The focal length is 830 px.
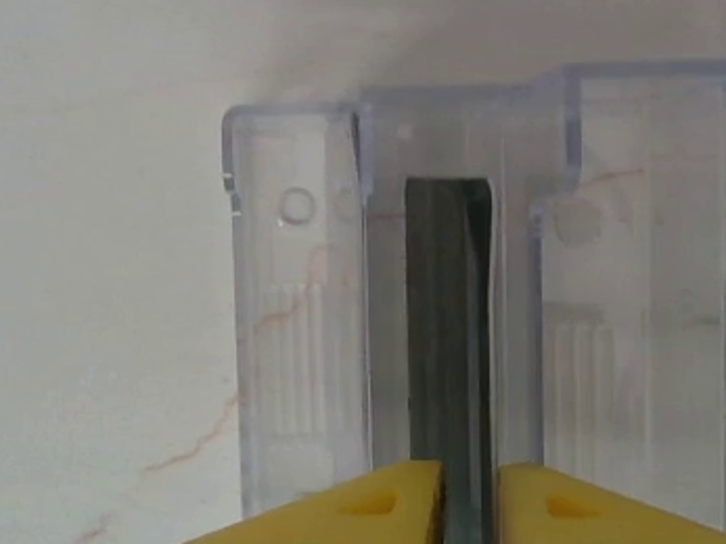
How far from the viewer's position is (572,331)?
16.2 centimetres

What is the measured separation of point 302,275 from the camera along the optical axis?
0.167 meters

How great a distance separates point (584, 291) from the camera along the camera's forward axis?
161mm

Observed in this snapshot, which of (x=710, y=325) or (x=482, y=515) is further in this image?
(x=710, y=325)

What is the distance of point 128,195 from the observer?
168 mm

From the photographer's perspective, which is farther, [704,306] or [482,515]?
[704,306]

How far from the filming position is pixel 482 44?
157 mm

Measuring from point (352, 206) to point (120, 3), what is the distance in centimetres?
6.0

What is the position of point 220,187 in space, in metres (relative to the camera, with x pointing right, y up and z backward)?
(-0.028, 0.017, -0.166)

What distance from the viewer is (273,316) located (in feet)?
0.552

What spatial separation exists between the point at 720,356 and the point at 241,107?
0.353 ft

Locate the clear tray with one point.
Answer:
(676,312)

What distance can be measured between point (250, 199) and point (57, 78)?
4.5 cm

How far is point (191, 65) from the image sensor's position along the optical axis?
163 mm

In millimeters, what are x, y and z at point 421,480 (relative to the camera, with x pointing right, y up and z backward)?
(6, -21, -86)

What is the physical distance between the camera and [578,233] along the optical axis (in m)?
0.160

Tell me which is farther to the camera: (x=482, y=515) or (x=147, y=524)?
(x=147, y=524)

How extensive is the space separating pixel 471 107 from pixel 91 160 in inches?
2.99
